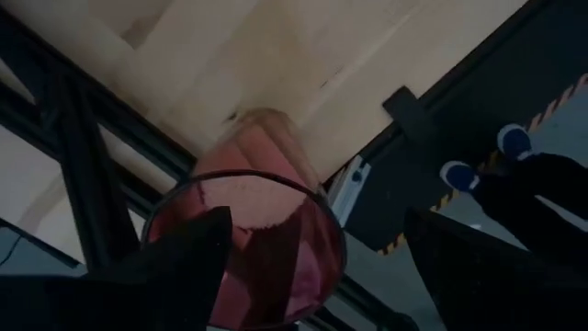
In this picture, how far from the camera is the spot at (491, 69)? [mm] 255 mm
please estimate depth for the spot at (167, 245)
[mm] 71 mm
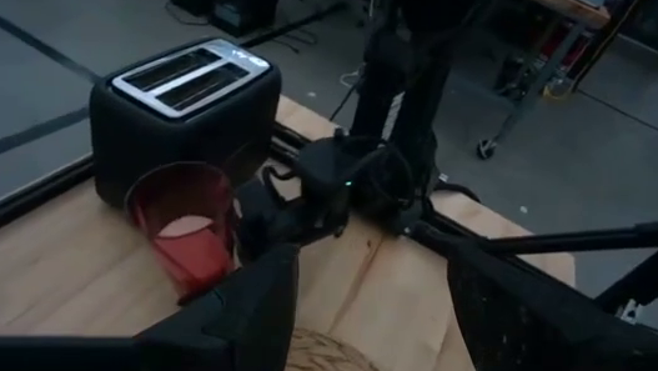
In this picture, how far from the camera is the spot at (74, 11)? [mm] 2344 mm
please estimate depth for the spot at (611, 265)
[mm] 2067 mm
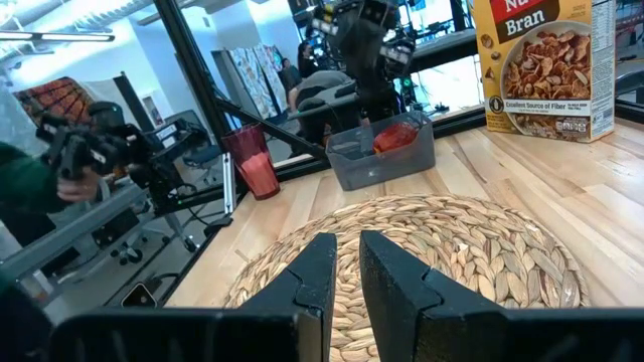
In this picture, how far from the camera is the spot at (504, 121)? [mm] 609 mm
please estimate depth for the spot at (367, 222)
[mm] 463 mm
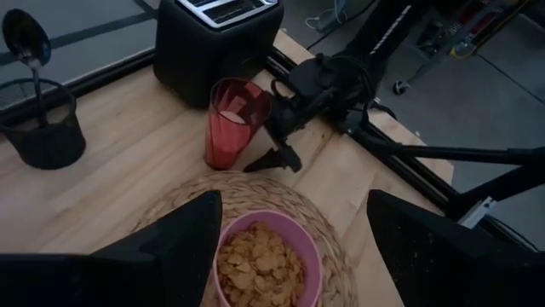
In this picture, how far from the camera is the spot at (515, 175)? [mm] 530 mm
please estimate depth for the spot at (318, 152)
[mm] 612 mm
